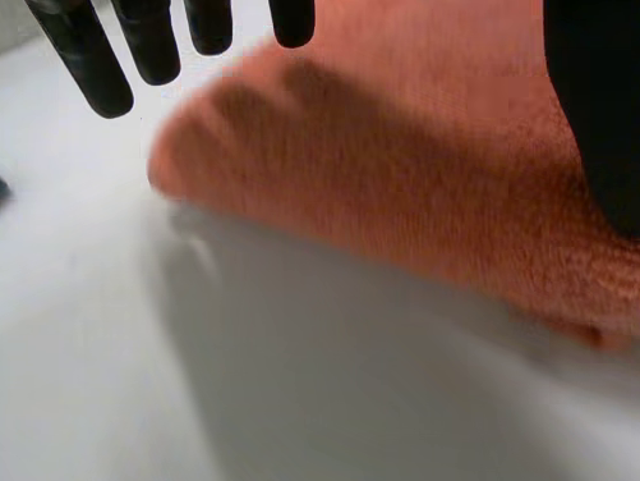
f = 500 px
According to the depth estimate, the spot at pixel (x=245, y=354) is 17 cm from the camera.
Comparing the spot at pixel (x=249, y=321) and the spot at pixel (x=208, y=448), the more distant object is the spot at pixel (x=249, y=321).
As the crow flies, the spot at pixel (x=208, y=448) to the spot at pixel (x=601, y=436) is 11 cm.
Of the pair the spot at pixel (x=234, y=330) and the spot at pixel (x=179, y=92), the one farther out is the spot at pixel (x=179, y=92).
